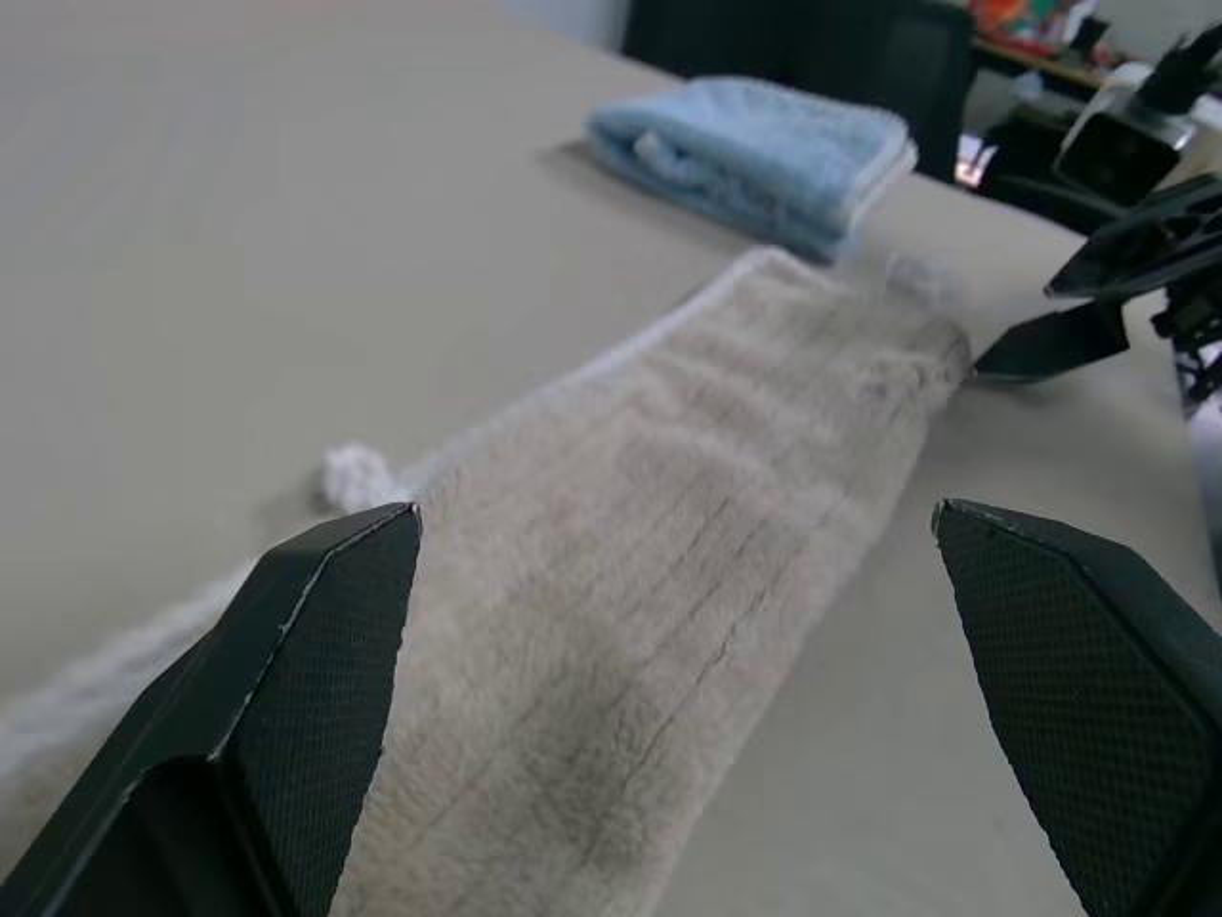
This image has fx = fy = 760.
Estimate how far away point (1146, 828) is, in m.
0.062
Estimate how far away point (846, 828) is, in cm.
15.4
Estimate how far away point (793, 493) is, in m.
0.232
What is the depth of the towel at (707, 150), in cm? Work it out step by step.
Actual size ≈ 16.4 cm
Endpoints: (588, 122), (882, 192)
Size in the image = sqrt((882 - 588)^2 + (192 - 122)^2) = 302 px
Distance = focal length * actual size / size in the image = 760 * 16.4 / 302 = 41.3 cm
